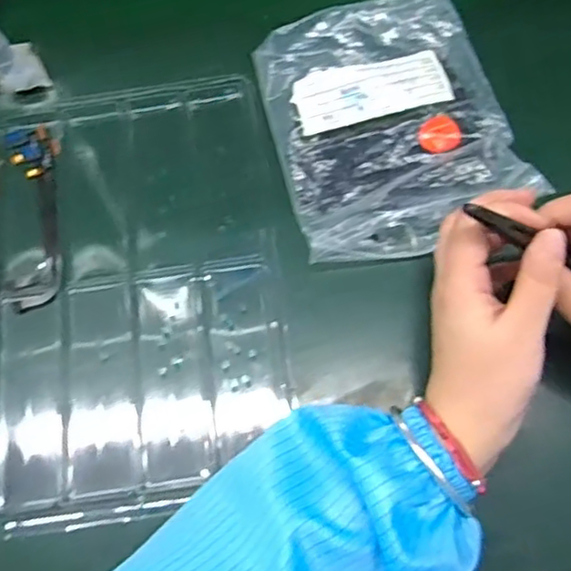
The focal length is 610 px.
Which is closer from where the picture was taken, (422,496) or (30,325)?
(422,496)

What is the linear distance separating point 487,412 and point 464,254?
0.074 m

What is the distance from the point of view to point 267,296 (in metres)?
0.371

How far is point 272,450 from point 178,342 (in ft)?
0.328

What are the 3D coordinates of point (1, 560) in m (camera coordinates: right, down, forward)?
(-0.151, 0.146, 0.341)

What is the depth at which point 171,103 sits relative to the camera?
1.381ft

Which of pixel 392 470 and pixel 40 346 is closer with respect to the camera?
pixel 392 470

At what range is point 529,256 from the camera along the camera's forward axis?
28.4cm

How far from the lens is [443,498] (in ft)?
0.923

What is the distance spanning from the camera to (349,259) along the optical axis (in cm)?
36.6

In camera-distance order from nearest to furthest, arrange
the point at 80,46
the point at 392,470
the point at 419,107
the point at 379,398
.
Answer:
1. the point at 392,470
2. the point at 379,398
3. the point at 419,107
4. the point at 80,46

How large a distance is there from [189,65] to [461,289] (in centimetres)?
33.2

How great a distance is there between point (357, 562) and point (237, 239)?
0.648 ft

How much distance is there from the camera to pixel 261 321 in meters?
0.367

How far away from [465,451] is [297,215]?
172 millimetres

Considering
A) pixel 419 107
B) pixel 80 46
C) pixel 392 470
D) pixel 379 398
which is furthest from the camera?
pixel 80 46

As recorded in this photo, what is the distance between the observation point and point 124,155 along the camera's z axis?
409mm

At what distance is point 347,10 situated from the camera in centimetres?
40.1

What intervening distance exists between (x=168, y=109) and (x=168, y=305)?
5.58 inches

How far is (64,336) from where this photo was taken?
37.2 cm

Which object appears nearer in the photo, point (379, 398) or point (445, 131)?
point (379, 398)

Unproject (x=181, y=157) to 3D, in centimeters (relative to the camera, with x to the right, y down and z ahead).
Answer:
(-6.9, -8.6, 40.7)

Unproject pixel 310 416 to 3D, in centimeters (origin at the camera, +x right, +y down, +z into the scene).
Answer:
(1.3, 6.4, 30.2)
